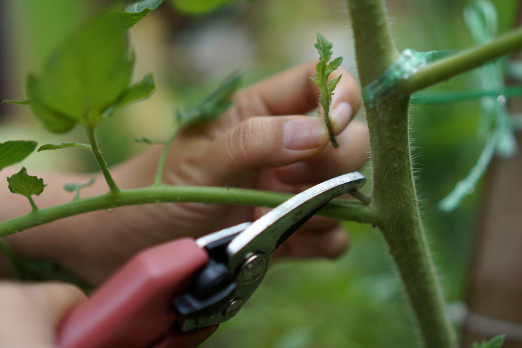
What's the depth of the pivot bolt at pixel (252, 269) in this frame, in centimeters? 22.7 cm
So is the green plastic tie at pixel (397, 75) further from the camera than 42 cm, would you say? no
Which one is more distant from the lens: pixel (302, 138) or the young leaf shoot at pixel (323, 81)? pixel (302, 138)
What's the additional depth of pixel (199, 270) compared with pixel (87, 66), in centimeters? 5.0 cm
